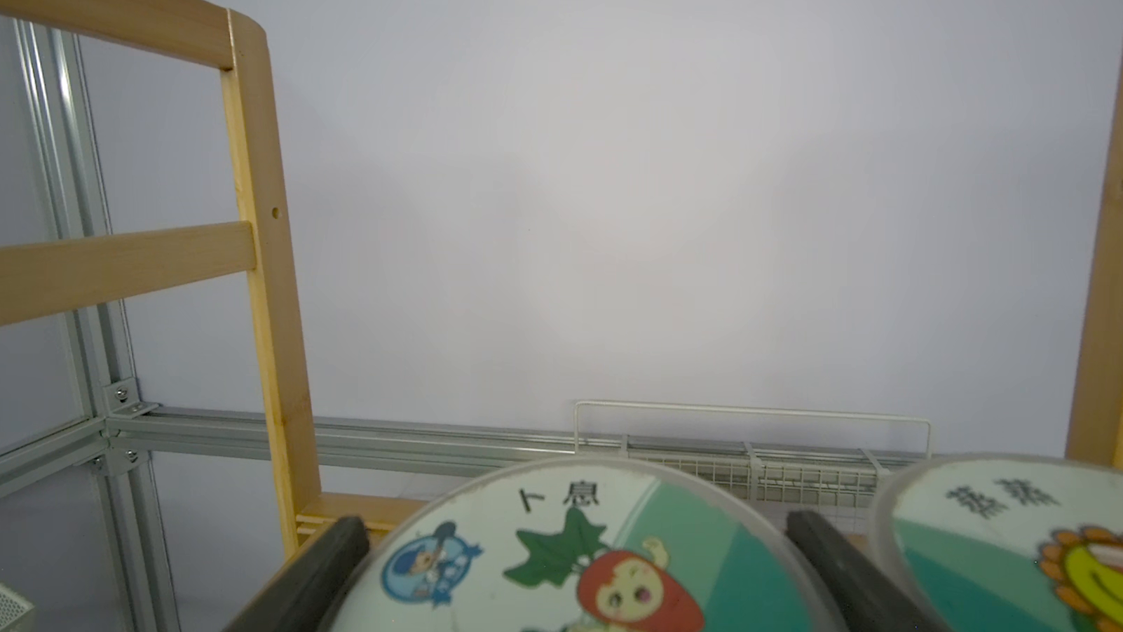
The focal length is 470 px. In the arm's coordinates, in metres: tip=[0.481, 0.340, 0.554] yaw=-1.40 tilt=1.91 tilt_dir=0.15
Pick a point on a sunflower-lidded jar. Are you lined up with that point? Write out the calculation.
Sunflower-lidded jar: at (1075, 574)
Going straight down, the gripper lands at: (577, 540)
Gap right in the picture ≈ 0.081 m
Gap up in the picture ≈ -0.017 m
Picture right, in the arm's axes = (cos(yaw), sin(yaw)) = (cos(-1.40), sin(-1.40)) = (0.170, -0.985)
Picture up, in the arm's axes = (-sin(yaw), cos(yaw)) = (0.985, 0.170)
Move = gap right × picture right + gap up × picture up = 0.081 × (0.170, -0.985) + (-0.017) × (0.985, 0.170) = (-0.003, -0.083) m
Goal = tip + move = (0.481, 0.340) + (-0.003, -0.083) = (0.478, 0.257) m
Distance to move = √((-0.003)² + (-0.083)²) = 0.083 m
Lined up (within 0.02 m)? 0.083 ≥ 0.02, so no
